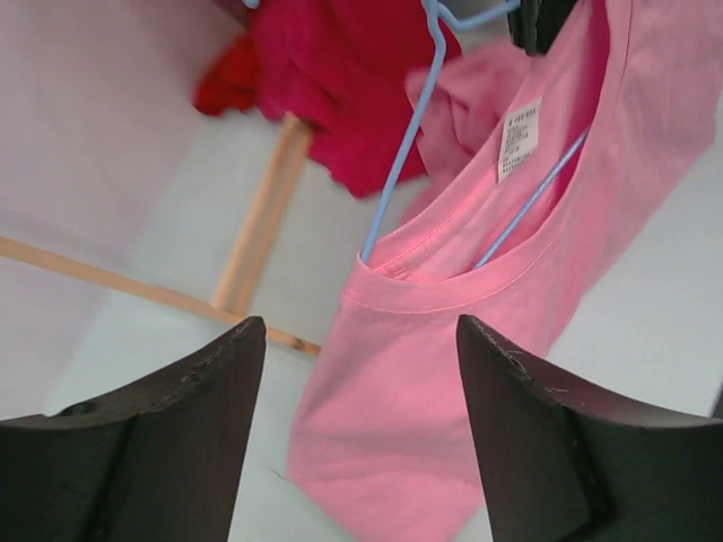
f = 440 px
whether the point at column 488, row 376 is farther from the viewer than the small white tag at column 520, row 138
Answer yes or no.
No.
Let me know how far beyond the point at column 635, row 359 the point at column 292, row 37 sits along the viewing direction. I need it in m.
0.170 meters.
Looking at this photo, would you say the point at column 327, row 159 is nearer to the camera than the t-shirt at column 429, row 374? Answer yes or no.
No.
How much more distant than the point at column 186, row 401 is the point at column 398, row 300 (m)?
0.151 meters.
